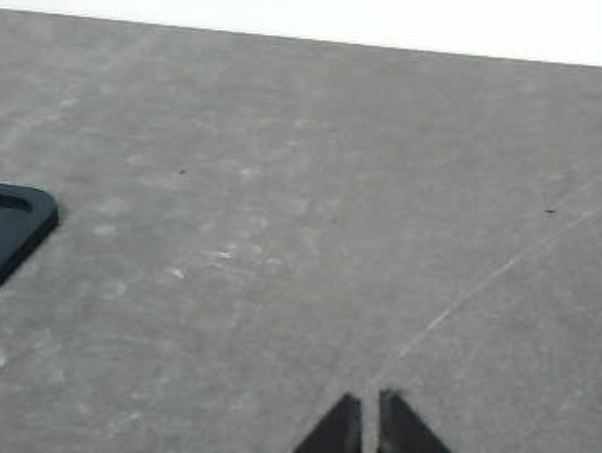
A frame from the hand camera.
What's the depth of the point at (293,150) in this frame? ~51.4 centimeters
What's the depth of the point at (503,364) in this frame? ~32.8 centimeters
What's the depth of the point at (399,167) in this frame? ~49.5 centimeters
